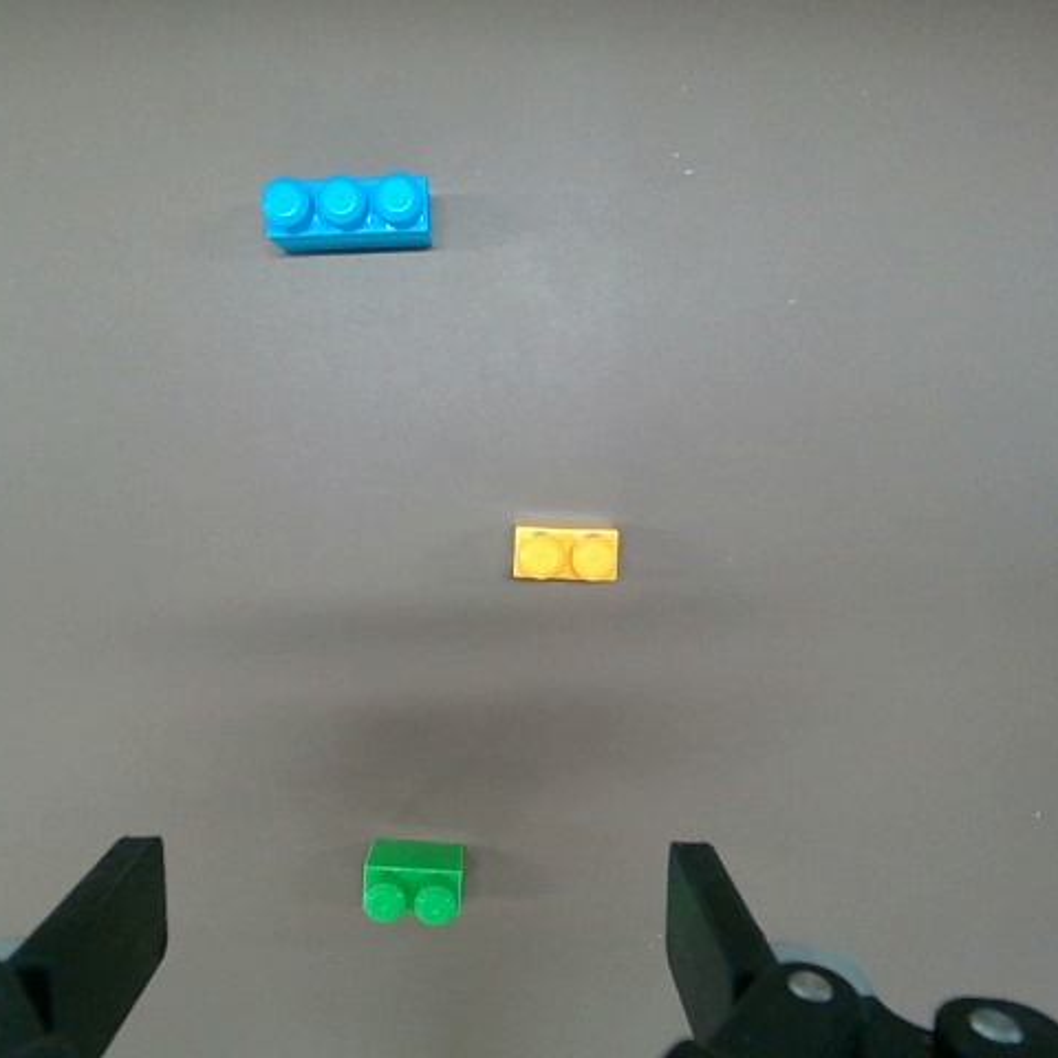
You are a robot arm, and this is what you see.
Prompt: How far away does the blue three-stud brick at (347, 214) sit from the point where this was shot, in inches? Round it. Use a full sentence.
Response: From the viewpoint of this photo, the blue three-stud brick at (347, 214) is 19 in away.

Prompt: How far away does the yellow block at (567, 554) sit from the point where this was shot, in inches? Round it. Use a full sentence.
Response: From the viewpoint of this photo, the yellow block at (567, 554) is 20 in away.

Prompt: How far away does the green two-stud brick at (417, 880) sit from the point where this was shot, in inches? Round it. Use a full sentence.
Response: From the viewpoint of this photo, the green two-stud brick at (417, 880) is 21 in away.

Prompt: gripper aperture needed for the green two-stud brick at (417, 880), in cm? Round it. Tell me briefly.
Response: The green two-stud brick at (417, 880) is roughly 6 cm across.

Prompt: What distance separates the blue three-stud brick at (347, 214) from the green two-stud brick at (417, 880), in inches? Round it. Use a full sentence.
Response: distance from the blue three-stud brick at (347, 214) to the green two-stud brick at (417, 880) is roughly 16 in

